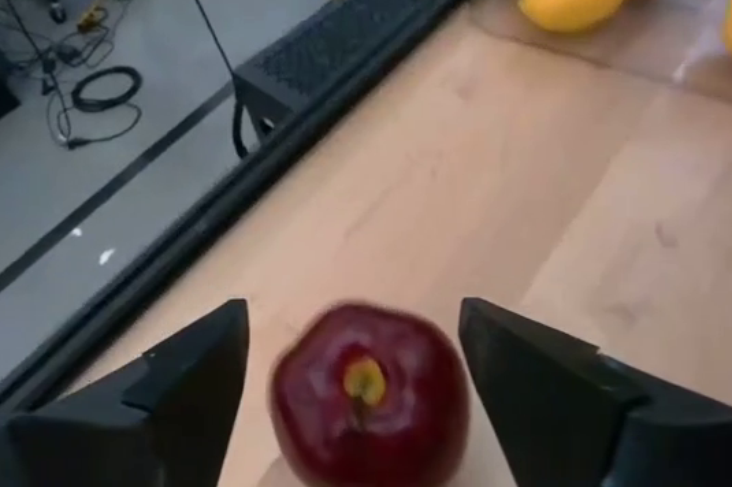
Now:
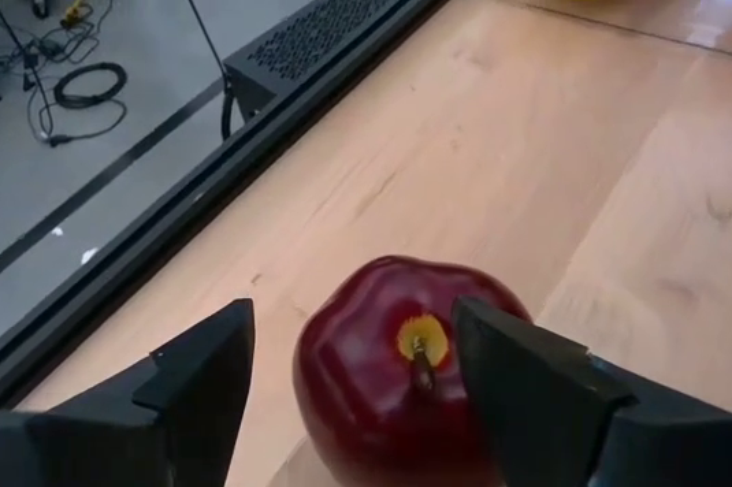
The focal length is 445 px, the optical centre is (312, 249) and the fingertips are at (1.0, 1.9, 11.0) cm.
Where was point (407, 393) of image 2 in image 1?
[349, 422]
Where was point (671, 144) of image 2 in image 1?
[627, 175]
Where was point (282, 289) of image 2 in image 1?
[275, 308]
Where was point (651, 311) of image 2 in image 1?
[598, 329]
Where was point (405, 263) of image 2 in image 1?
[363, 305]
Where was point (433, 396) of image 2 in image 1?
[369, 425]
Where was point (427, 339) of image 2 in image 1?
[367, 381]
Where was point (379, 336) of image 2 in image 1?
[333, 373]
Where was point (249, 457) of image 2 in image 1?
[241, 460]
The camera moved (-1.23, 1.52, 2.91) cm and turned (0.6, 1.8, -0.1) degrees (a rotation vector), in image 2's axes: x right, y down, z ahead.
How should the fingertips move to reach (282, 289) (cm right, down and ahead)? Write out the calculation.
Same point in image 1: (275, 308)
Lens distortion: small
With the camera's turn undone = (275, 308) rotated by (-0.6, -1.8, 0.1) degrees = (261, 313)
Shift in y = 313 - 289 = 24 px
Pixels from centre = 313 - 249 = 64 px
Depth = (focal length * move down - pixels from centre * move ahead) / shift = (445 * 1.52 - 64 * 2.91) / 24 = (676.4 - 186.24) / 24 = 490.16 / 24 = 20.4 cm
Right of the camera = (x - centre x) * depth / focal length = (282 - 312) * 20.4 / 445 = -1.4 cm
Down from the camera = (y - centre y) * depth / focal length = (289 - 249) * 20.4 / 445 = 1.8 cm
Offset = (right, down, depth) - fingertips = (-1.4, 1.8, 20.4) - (1.0, 1.9, 11.0) = (-2.4, -0.1, 9.4) cm
If I closed now, would that point be between the fingertips? no
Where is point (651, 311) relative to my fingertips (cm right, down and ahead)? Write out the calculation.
Same point in image 1: (598, 329)
Lens distortion: small
With the camera's turn undone = (598, 329) rotated by (-0.6, -1.8, 0.1) degrees = (579, 333)
Shift in x = 579 - 651 = -72 px
Pixels from centre = 579 - 312 = 267 px
Depth = (focal length * move right - pixels from centre * move ahead) / shift = (445 * (-1.23) - 267 * 2.91) / (-72) = (-547.35 - 776.97) / (-72) = -1324.32 / (-72) = 18.4 cm
Right of the camera ~ 14.3 cm
Down from the camera ~ 2.6 cm
Offset = (right, down, depth) - fingertips = (14.3, 2.6, 18.4) - (1.0, 1.9, 11.0) = (13.3, 0.7, 7.4) cm
If I closed now, would that point be between the fingertips? no
